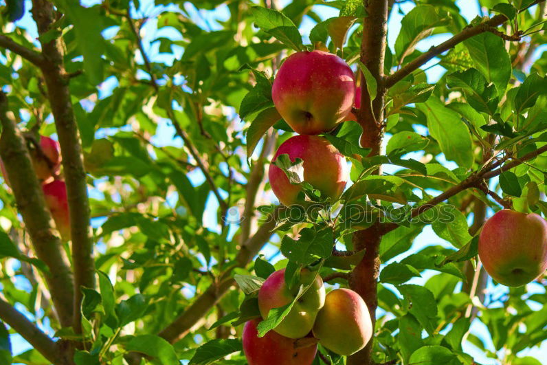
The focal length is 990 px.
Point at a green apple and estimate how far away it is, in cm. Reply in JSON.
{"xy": [515, 247], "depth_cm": 88.6}
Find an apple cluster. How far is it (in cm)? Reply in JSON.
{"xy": [322, 168], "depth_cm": 86.1}
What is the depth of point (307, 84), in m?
0.848
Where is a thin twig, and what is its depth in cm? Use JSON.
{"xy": [175, 119], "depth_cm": 132.8}
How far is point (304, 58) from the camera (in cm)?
87.3
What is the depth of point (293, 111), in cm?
86.6
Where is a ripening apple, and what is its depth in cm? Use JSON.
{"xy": [313, 91], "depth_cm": 84.4}
